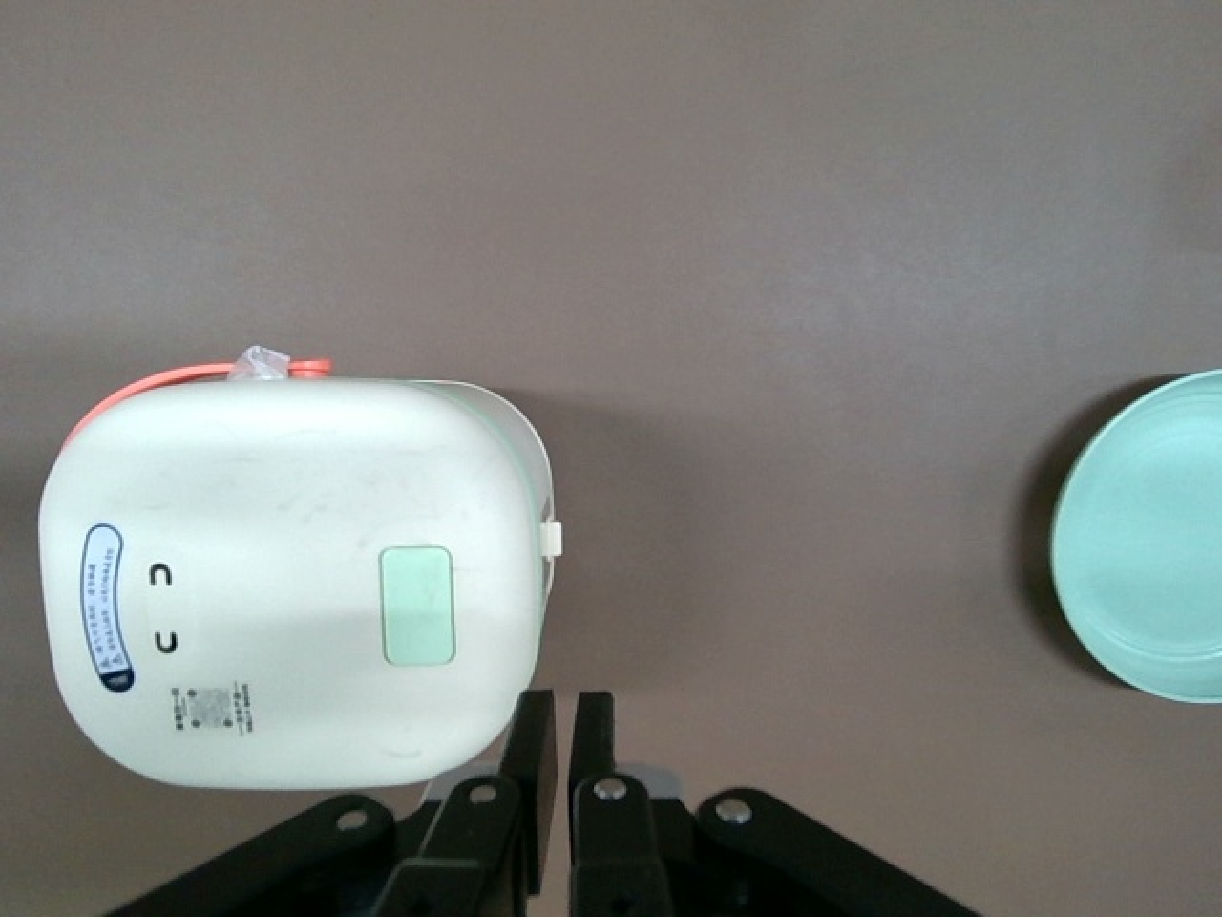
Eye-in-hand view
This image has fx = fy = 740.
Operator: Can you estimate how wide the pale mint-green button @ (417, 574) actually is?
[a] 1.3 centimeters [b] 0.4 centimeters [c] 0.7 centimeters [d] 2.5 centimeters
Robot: d
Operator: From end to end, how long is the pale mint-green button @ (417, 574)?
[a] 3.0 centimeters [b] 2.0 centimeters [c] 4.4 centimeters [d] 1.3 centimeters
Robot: c
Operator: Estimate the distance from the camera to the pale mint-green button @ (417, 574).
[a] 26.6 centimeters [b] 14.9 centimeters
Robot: a
